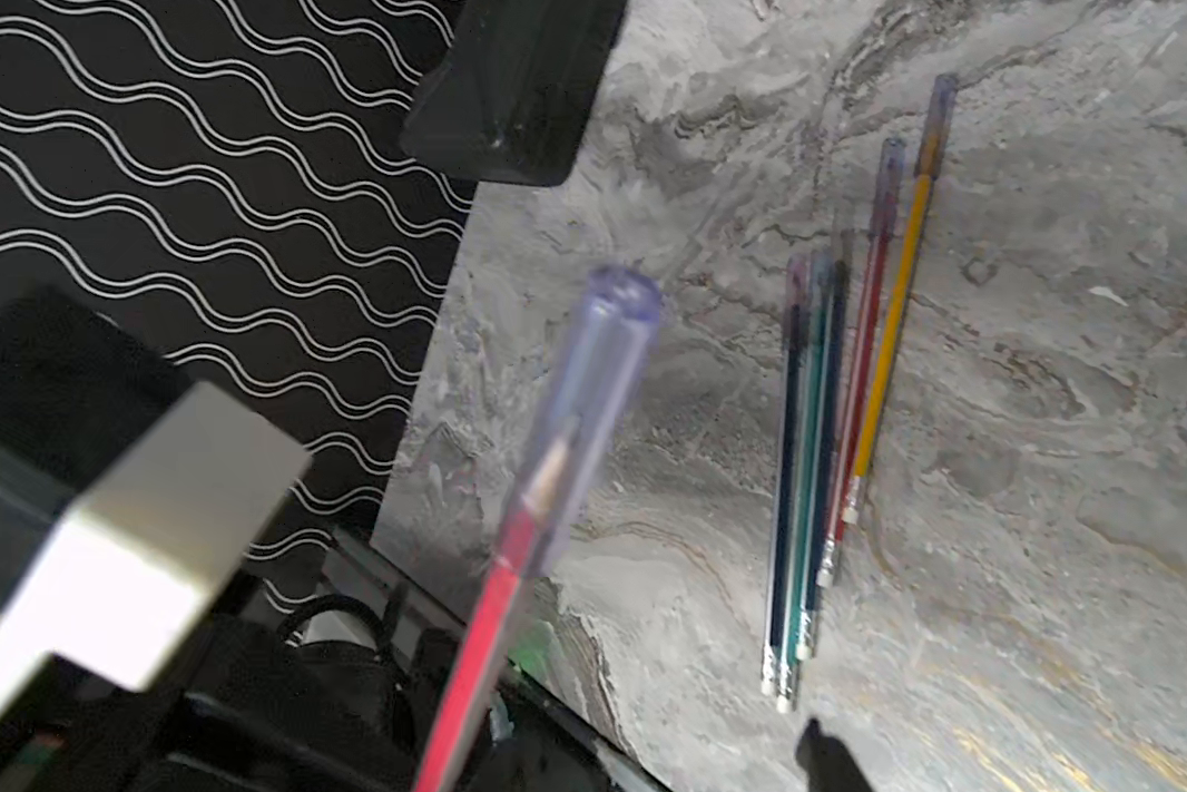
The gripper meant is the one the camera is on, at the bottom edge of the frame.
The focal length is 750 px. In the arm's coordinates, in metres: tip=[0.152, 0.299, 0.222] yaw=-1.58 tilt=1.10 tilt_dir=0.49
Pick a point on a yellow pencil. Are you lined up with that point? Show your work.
Yellow pencil: at (947, 81)
Spot straight below the gripper: (1141, 754)
Gap right in the image ≈ -0.018 m
Gap up in the image ≈ 0.259 m
Image right, in the arm's axes = (cos(yaw), sin(yaw)) = (cos(-1.58), sin(-1.58)) = (-0.009, -1.000)
Image up, in the arm's axes = (-sin(yaw), cos(yaw)) = (1.000, -0.009)
Move = gap right * image right + gap up * image up = -0.018 * (-0.009, -1.000) + 0.259 * (1.000, -0.009) = (0.259, 0.016) m
Target = tip + move = (0.152, 0.299) + (0.259, 0.016) = (0.411, 0.315) m
Length of the move = sqrt(0.259^2 + 0.016^2) = 0.259 m
Lined up (within 0.02 m)? 0.259 >= 0.02, so no
